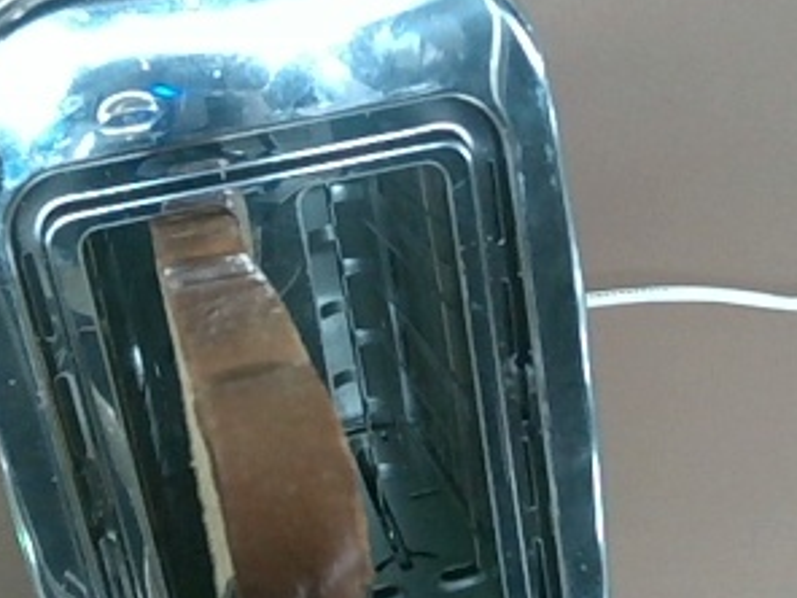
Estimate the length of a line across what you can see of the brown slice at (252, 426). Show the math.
True size ~ 2.1 cm
Opposite edges: (196, 438), (333, 410)
Size in pixels = sqrt((333 - 196)**2 + (438 - 410)**2) = 140 px
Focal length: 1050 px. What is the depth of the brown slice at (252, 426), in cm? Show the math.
Depth = focal length * true size / size in pixels = 1050 * 2.1 / 140 = 15.8 cm
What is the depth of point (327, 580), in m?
0.144
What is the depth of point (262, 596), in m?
0.143
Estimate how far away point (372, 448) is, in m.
0.369
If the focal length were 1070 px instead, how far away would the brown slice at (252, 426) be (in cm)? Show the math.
Depth = focal length * true size / size in pixels = 1070 * 2.1 / 140 = 16.1 cm
